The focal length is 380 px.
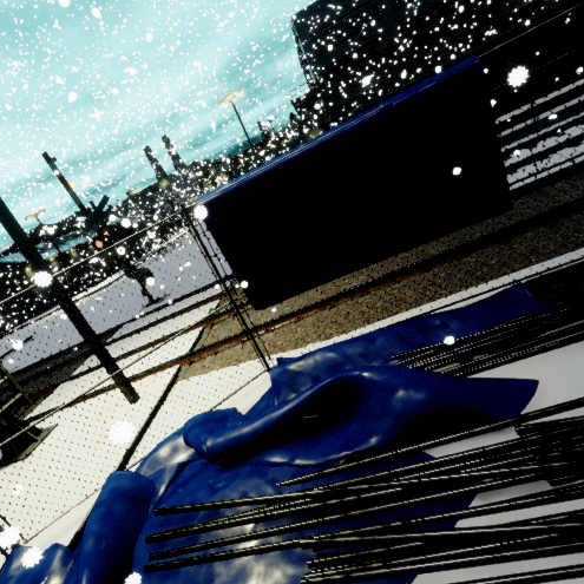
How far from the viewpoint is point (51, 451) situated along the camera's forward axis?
7205 mm

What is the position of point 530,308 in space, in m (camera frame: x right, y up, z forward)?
(3.08, -0.24, 5.16)

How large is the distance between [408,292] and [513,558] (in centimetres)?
490

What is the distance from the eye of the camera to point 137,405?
749 centimetres

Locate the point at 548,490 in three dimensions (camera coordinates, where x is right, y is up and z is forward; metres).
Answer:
(1.99, -1.56, 3.01)

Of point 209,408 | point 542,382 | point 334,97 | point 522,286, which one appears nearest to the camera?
point 542,382

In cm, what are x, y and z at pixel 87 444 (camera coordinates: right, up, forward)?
(-394, -294, 680)

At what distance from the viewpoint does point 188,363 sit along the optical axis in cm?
847

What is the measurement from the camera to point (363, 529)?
315 cm

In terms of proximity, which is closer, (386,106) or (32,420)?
(386,106)

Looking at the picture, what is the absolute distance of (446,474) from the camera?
3.24 meters

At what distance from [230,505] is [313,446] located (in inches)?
44.3

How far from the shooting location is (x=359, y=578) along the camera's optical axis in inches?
110

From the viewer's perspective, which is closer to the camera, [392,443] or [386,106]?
[392,443]

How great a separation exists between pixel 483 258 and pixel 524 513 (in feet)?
16.1

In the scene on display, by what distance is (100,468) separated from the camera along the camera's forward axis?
5775mm

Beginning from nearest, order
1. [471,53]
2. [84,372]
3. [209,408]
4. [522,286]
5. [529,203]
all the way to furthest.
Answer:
1. [522,286]
2. [209,408]
3. [529,203]
4. [84,372]
5. [471,53]

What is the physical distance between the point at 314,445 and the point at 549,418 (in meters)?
2.33

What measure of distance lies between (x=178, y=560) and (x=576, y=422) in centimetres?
389

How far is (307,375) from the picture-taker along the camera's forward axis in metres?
5.53

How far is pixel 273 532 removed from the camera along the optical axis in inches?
136

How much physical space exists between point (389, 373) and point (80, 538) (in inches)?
180

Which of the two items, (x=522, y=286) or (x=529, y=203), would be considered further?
(x=529, y=203)
